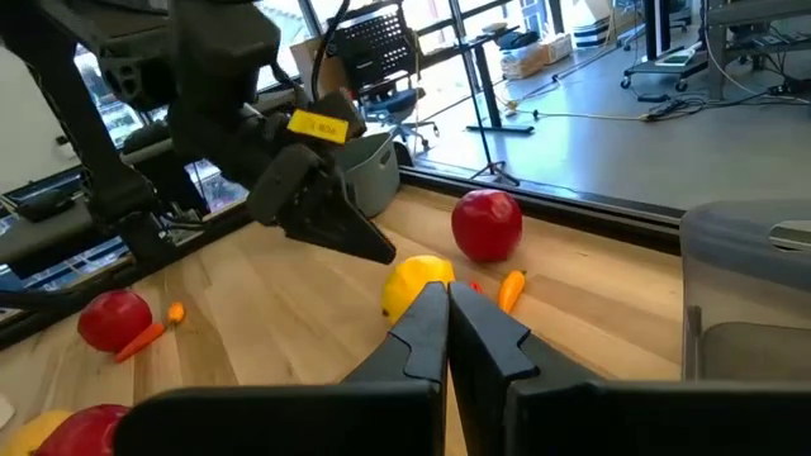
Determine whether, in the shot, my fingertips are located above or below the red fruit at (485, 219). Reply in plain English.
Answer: The fingertips appear below the red fruit at (485, 219) in the shot.
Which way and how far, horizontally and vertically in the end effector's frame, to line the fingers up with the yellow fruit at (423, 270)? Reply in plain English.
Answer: The in-plane displacement from the gripper axis to the yellow fruit at (423, 270) amounts to 0.3 cm left and 9.1 cm down.
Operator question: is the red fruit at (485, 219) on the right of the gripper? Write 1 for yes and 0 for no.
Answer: 1
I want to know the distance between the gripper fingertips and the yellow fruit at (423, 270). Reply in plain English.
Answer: Right now, the yellow fruit at (423, 270) is 22.0 cm from the gripper tips.
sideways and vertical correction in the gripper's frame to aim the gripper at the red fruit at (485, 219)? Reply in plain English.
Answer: In the end effector's frame, pointing the fingers straight at the red fruit at (485, 219) calls for a shift of 5.3 cm right and 6.6 cm down.
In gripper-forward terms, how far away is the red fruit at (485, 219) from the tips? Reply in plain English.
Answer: Along where the gripper points, the separation between its tips and the red fruit at (485, 219) is 24.8 cm.
